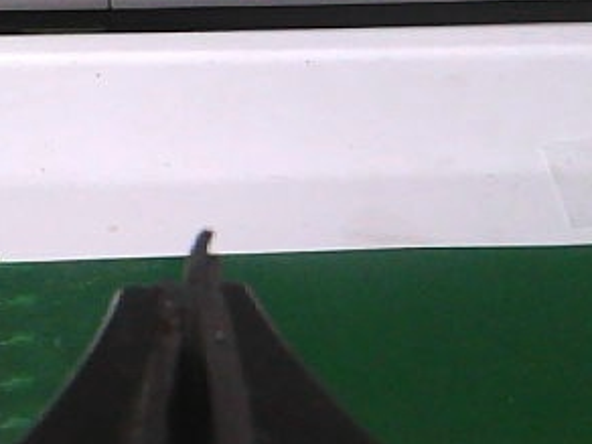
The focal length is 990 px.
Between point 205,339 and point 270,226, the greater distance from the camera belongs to point 270,226.
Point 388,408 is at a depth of 354 mm.
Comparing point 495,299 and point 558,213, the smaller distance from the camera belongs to point 495,299.
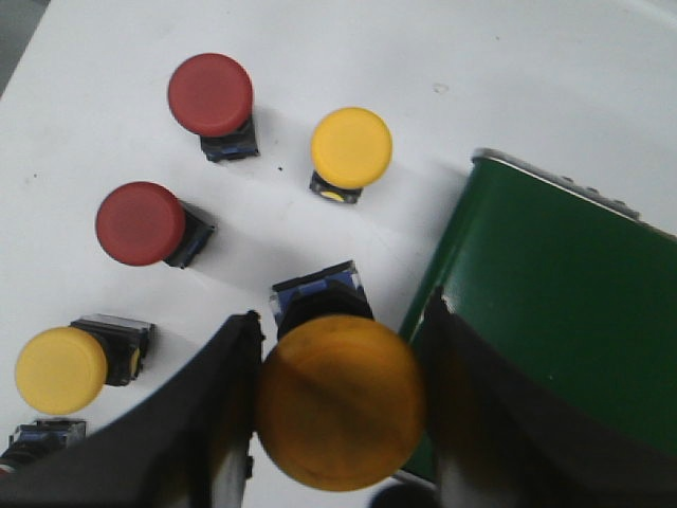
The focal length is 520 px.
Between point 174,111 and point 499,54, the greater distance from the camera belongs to point 499,54.
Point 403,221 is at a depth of 314 mm.
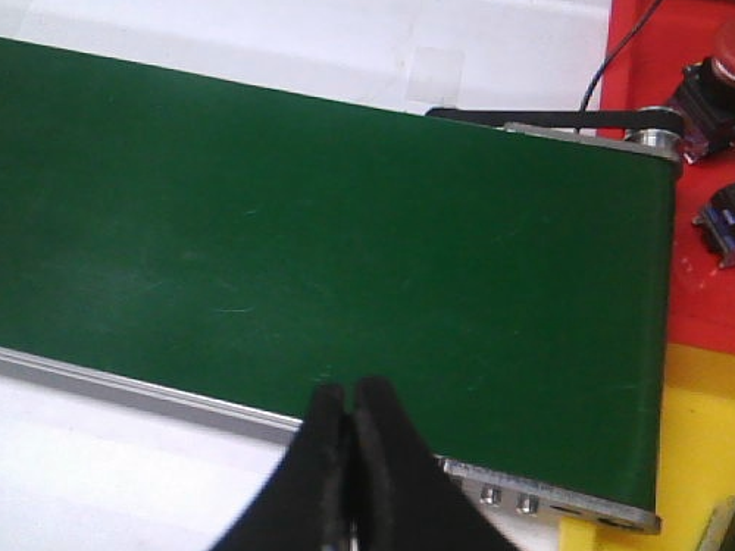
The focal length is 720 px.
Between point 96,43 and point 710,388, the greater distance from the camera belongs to point 96,43.
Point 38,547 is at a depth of 329 mm.
